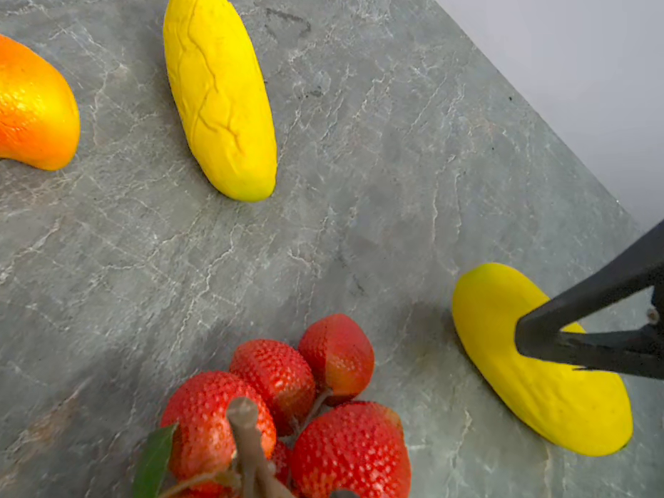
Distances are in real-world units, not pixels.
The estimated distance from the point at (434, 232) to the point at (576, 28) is 11.5 in.
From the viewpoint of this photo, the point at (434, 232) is 14.1 in away.
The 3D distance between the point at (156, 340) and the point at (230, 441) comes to 2.9 in.
